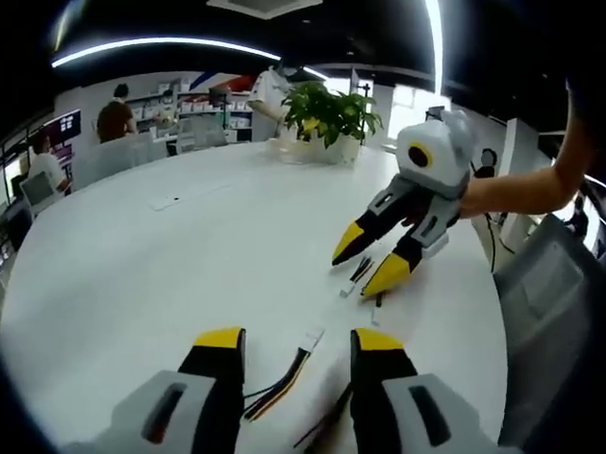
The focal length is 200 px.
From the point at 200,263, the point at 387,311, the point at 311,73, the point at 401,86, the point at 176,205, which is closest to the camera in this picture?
the point at 387,311

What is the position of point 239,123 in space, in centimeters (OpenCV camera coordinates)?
(-175.8, -291.9, 498.7)

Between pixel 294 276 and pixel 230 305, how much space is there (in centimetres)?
7.5

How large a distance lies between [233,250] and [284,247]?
2.54 inches

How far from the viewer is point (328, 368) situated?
0.123 meters

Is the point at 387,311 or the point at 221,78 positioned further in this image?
the point at 221,78

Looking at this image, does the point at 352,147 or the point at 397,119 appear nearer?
the point at 352,147

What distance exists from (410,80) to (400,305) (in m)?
5.934

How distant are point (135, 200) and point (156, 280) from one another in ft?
1.027

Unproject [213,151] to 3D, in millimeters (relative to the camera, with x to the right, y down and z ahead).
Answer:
(-437, -372, 875)

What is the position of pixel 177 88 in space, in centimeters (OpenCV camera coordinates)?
(-307.2, -347.5, 339.5)

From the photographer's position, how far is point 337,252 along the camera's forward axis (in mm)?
213

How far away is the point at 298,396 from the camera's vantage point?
4.00 inches

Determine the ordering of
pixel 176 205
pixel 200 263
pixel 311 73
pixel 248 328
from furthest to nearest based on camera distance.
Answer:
pixel 311 73
pixel 176 205
pixel 200 263
pixel 248 328

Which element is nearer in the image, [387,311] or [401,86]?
[387,311]

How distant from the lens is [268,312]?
0.547 ft

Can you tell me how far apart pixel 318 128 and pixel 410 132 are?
511 millimetres

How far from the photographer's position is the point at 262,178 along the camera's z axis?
1.677 ft

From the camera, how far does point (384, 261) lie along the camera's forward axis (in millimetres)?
175

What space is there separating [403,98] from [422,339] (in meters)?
6.058

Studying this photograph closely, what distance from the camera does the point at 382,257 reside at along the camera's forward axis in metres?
0.256

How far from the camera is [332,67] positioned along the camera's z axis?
14.230ft

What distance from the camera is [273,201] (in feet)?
1.254
